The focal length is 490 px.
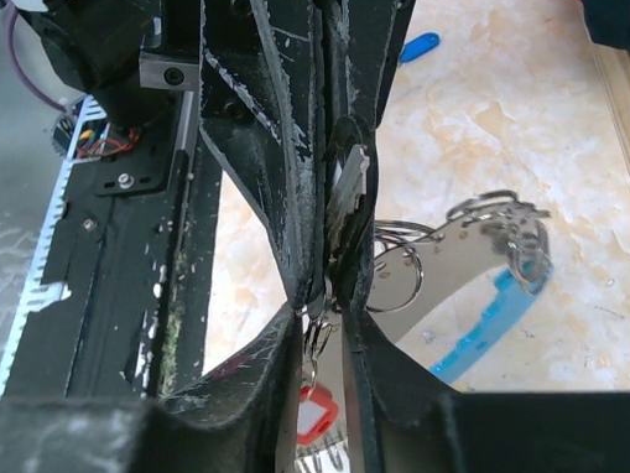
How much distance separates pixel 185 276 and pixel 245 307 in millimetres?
76

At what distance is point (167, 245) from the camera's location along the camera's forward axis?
415 mm

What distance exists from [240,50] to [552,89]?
0.366 metres

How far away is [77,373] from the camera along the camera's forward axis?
369mm

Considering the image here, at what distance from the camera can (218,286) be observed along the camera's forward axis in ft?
1.261

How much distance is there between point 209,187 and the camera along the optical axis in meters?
0.455

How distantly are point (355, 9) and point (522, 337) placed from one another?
27.4 centimetres

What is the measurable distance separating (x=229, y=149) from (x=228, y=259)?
0.863 feet

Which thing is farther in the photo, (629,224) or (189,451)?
(629,224)

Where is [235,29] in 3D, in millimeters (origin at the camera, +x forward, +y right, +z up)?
(131, -21, 55)

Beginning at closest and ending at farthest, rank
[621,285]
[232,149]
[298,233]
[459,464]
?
1. [459,464]
2. [298,233]
3. [232,149]
4. [621,285]

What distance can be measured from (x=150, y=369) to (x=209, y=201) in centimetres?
15.7

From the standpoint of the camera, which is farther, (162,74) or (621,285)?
(621,285)

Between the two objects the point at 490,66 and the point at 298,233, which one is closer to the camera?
the point at 298,233

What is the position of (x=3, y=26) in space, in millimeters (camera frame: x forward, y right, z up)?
(647, -405, 272)

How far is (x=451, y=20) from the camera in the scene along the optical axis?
0.483 meters

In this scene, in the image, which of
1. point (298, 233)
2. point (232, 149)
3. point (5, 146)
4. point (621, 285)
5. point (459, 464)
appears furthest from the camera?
point (5, 146)

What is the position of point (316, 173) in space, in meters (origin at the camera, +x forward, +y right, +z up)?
(0.097, 0.000, 0.012)

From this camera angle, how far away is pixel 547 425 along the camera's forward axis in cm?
3.3

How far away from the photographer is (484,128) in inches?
16.04

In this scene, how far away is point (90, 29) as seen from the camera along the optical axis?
1.224 feet

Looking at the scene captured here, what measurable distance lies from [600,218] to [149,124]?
1.333 feet

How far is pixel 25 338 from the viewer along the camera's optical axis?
39.2 cm
